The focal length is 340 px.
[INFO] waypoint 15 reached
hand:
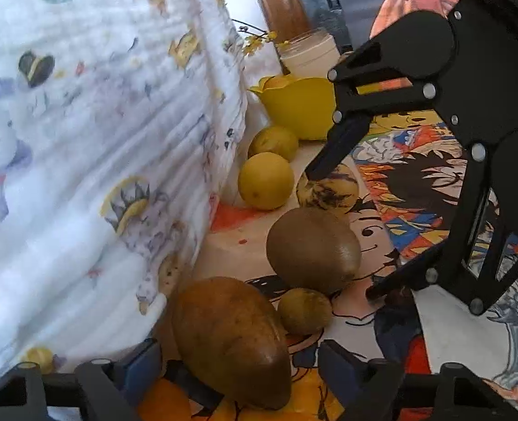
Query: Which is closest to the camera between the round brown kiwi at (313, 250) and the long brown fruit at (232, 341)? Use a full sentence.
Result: Between the round brown kiwi at (313, 250) and the long brown fruit at (232, 341), the one more in the foreground is the long brown fruit.
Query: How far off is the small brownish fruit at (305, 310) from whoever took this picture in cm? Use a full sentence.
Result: The camera depth at the small brownish fruit at (305, 310) is 16.8 centimeters.
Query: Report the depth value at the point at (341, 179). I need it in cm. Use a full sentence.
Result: The camera's distance to the point at (341, 179) comes out to 25.8 centimeters.
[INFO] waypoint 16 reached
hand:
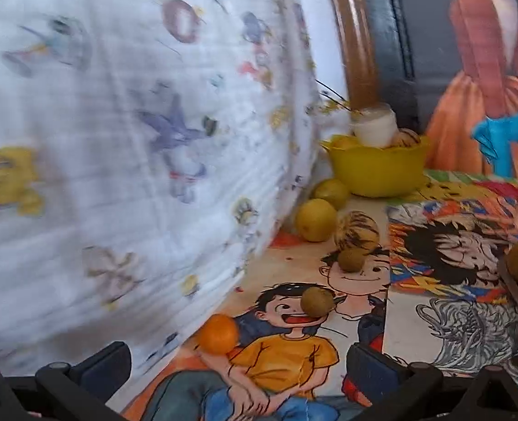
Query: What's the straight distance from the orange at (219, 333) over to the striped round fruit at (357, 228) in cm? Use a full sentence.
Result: Measured in 3D, the distance from the orange at (219, 333) to the striped round fruit at (357, 228) is 19.5 centimeters.
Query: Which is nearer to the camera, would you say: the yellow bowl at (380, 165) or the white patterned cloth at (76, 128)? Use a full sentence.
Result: Comparing the yellow bowl at (380, 165) and the white patterned cloth at (76, 128), the smaller distance from the camera belongs to the white patterned cloth.
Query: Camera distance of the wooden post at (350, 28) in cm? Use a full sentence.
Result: The image puts the wooden post at (350, 28) at a depth of 64.0 centimeters.
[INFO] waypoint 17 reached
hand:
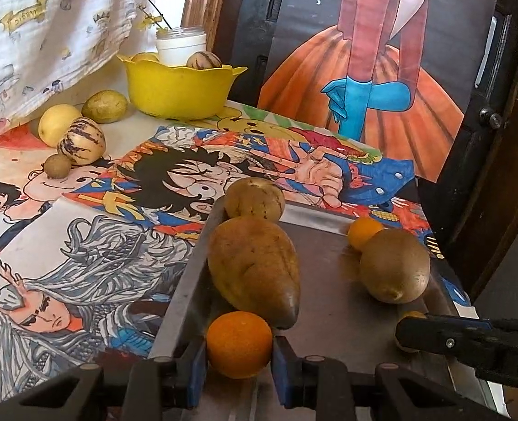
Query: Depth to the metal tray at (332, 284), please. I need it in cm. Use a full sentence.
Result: From where the picture was taken, the metal tray at (332, 284) is about 24.2 centimeters away.
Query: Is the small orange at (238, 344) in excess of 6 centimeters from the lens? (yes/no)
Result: yes
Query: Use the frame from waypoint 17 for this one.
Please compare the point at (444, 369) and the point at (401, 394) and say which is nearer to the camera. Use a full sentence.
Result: When the point at (444, 369) and the point at (401, 394) are compared by distance to the camera, the closer is the point at (401, 394).
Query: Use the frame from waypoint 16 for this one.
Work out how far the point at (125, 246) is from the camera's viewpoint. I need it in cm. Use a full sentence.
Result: In camera coordinates, the point at (125, 246) has a depth of 15.4 centimeters.
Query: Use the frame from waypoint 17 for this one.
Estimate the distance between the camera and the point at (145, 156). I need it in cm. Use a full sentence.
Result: The camera is separated from the point at (145, 156) by 37.8 centimeters.
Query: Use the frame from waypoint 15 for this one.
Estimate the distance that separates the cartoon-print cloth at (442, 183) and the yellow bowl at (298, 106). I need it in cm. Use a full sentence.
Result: The real-world distance between the cartoon-print cloth at (442, 183) and the yellow bowl at (298, 106) is approximately 22.0 centimeters.
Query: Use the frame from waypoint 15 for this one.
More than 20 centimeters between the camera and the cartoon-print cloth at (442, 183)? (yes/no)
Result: yes
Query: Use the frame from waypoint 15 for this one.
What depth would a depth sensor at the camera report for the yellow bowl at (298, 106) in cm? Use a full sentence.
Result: Along the camera's viewing axis, the yellow bowl at (298, 106) is 43.6 centimeters out.
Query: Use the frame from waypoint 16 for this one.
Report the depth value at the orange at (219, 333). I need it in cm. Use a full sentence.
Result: The camera's distance to the orange at (219, 333) comes out to 23.8 centimeters.
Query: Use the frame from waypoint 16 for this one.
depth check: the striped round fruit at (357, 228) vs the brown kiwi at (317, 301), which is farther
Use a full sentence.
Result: Comparing how far the striped round fruit at (357, 228) and the brown kiwi at (317, 301) are from the camera, the farther is the striped round fruit.
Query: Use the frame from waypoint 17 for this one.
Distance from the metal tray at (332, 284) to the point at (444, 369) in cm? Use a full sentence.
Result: The point at (444, 369) and the metal tray at (332, 284) are 10.3 centimeters apart.
